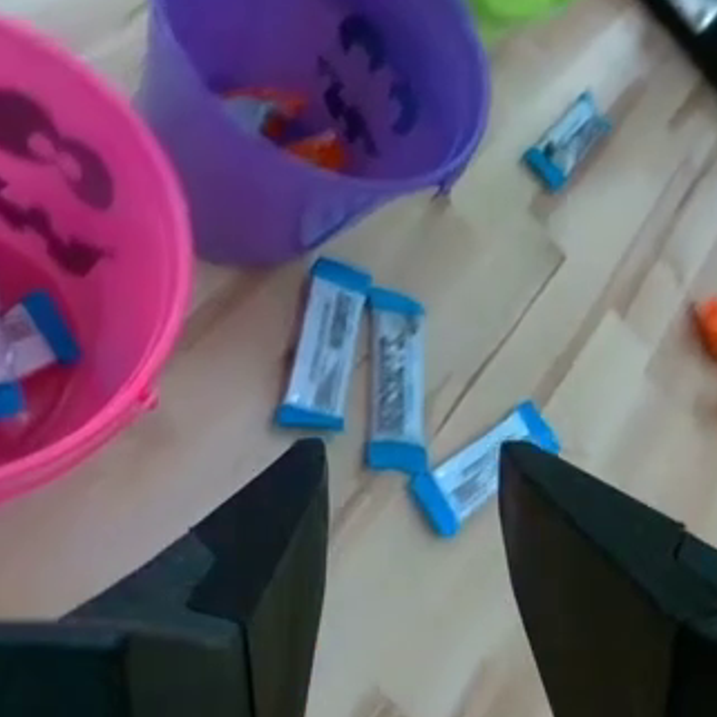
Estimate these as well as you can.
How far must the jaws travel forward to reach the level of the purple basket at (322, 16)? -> about 11.4 in
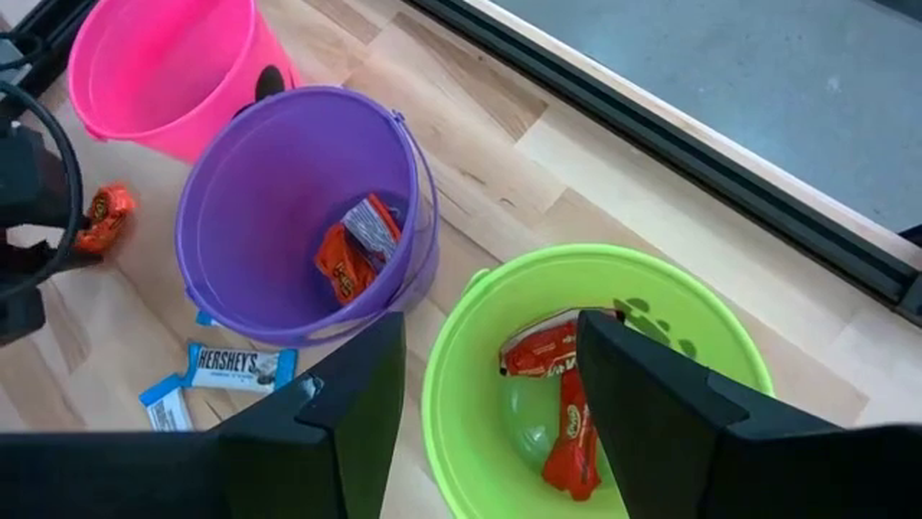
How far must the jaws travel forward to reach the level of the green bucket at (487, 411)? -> about 5.6 in
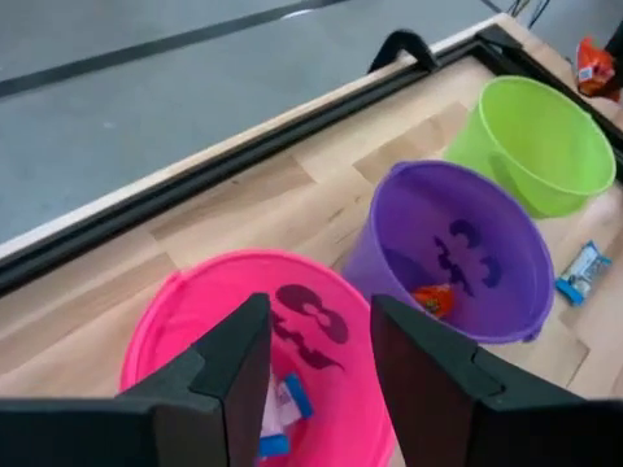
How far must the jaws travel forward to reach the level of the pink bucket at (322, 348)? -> about 6.4 in
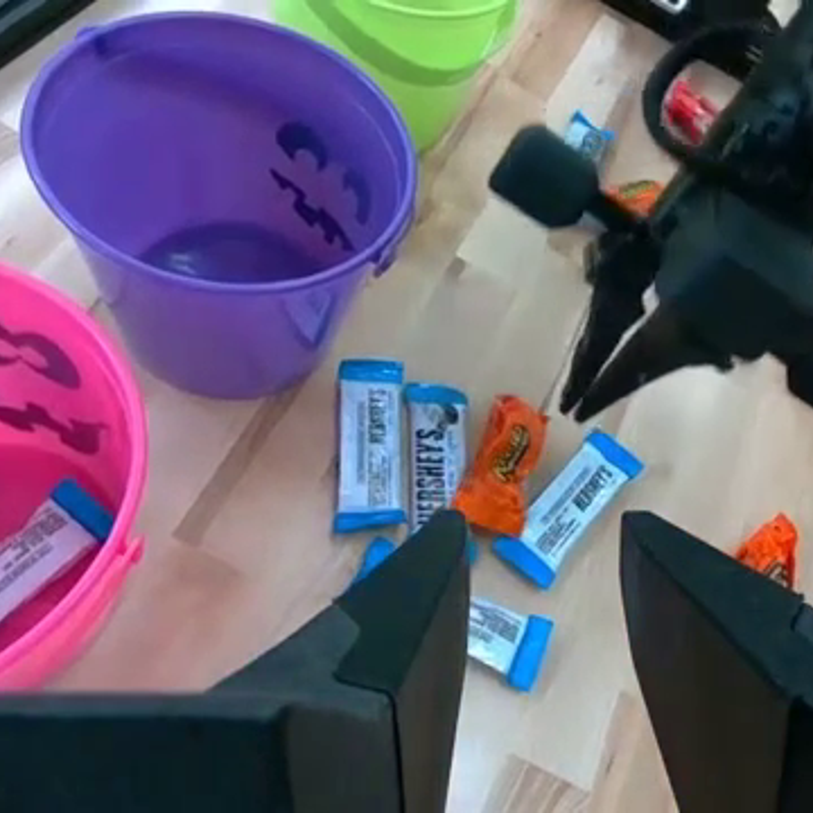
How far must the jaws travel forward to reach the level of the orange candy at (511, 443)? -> about 9.8 in
